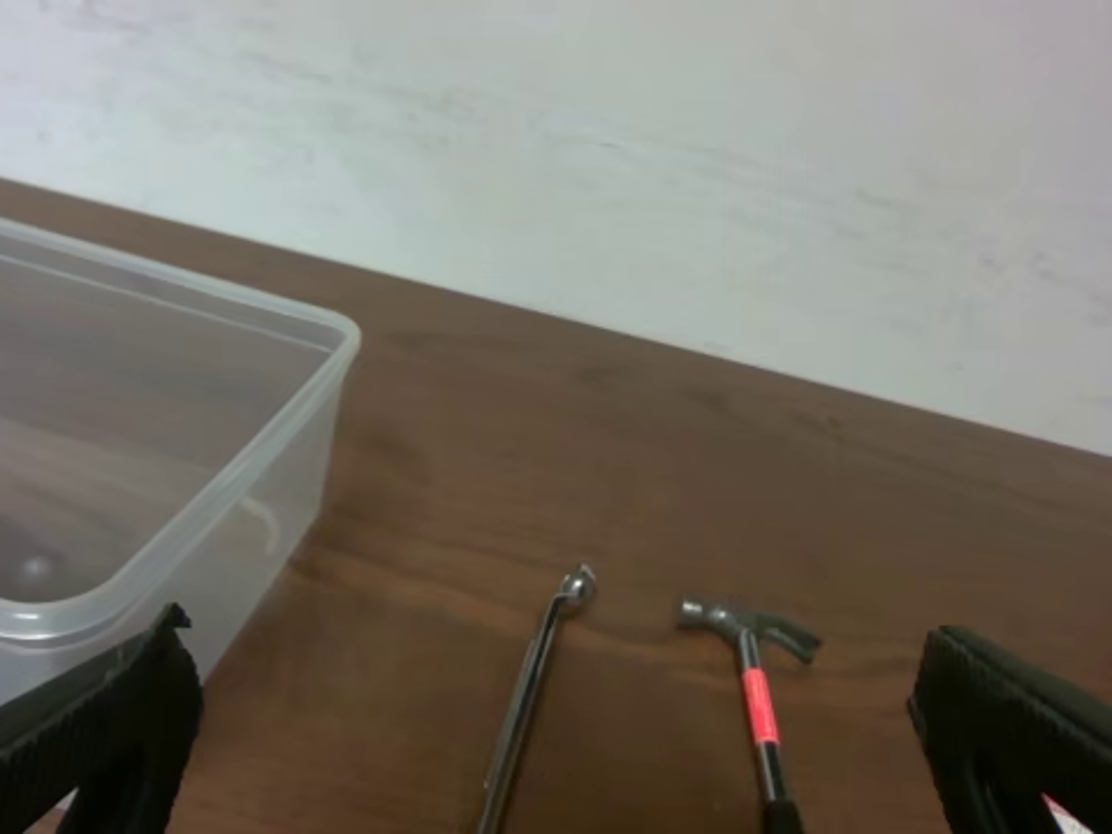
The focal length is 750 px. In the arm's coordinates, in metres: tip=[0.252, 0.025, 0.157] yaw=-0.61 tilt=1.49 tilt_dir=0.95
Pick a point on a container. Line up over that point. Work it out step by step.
Container: at (79, 397)
Going straight down, the gripper lands: below the picture
Error right in the picture ≈ -0.199 m
Error up in the picture ≈ 0.236 m
Picture right, in the arm's axes = (cos(yaw), sin(yaw)) = (cos(-0.61), sin(-0.61)) = (0.820, -0.573)
Picture up, in the arm's axes = (-sin(yaw), cos(yaw)) = (0.573, 0.820)
Move = error right × picture right + error up × picture up = -0.199 × (0.820, -0.573) + 0.236 × (0.573, 0.820) = (-0.028, 0.308) m
Target = tip + move = (0.252, 0.025) + (-0.028, 0.308) = (0.224, 0.333) m
Distance to move = √((-0.028)² + 0.308²) = 0.309 m
Lined up to begin with (within 0.02 m)? 0.309 ≥ 0.02, so no
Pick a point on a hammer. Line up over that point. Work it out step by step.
Hammer: at (733, 624)
Going straight down, the gripper lands: below the picture
Error right in the picture ≈ 0.116 m
Error up in the picture ≈ 0.195 m
Picture right, in the arm's axes = (cos(yaw), sin(yaw)) = (cos(-0.61), sin(-0.61)) = (0.820, -0.573)
Picture up, in the arm's axes = (-sin(yaw), cos(yaw)) = (0.573, 0.820)
Move = error right × picture right + error up × picture up = 0.116 × (0.820, -0.573) + 0.195 × (0.573, 0.820) = (0.207, 0.093) m
Target = tip + move = (0.252, 0.025) + (0.207, 0.093) = (0.459, 0.118) m
Distance to move = √(0.207² + 0.093²) = 0.227 m
Lined up to begin with (within 0.02 m)? 0.227 ≥ 0.02, so no
